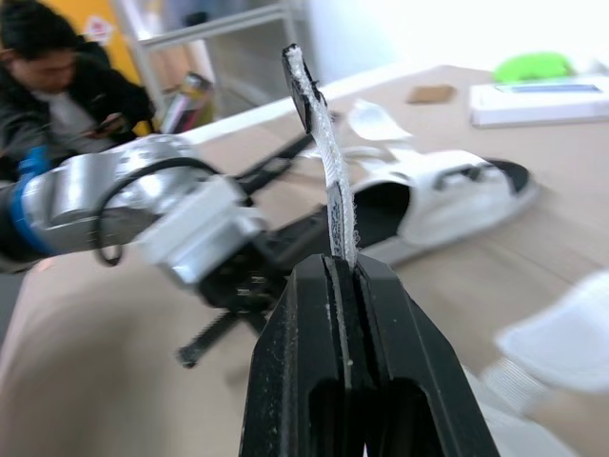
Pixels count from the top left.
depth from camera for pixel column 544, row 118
44.0 cm

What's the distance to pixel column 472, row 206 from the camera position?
28.5 cm

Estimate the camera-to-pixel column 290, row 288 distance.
7.4 cm

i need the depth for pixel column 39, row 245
25.3 cm

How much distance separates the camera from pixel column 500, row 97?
47.6 cm

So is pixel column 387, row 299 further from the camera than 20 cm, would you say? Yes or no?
No

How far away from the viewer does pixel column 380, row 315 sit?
6.6 cm

